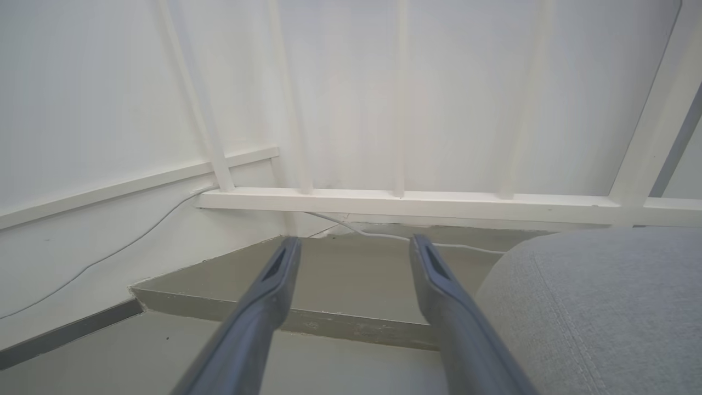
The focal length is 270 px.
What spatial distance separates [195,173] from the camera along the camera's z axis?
60.8cm

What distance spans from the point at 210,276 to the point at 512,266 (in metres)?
0.643

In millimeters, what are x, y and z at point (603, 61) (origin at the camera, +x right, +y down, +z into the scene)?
(561, -300, 558)

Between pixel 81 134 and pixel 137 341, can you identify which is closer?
pixel 81 134

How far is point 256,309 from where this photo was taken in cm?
7.5

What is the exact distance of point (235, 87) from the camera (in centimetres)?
60.4

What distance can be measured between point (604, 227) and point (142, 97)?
0.920 m

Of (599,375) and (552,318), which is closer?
(599,375)

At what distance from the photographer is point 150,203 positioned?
58.7 cm

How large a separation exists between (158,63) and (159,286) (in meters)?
0.497

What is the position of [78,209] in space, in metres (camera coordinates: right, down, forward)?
(-0.544, 0.025, 0.517)

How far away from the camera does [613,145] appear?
62.4cm

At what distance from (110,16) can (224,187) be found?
1.211ft

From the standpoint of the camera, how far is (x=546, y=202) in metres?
0.483

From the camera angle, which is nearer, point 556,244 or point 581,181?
point 556,244

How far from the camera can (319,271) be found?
64.2 cm

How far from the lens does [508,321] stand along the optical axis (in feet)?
0.836
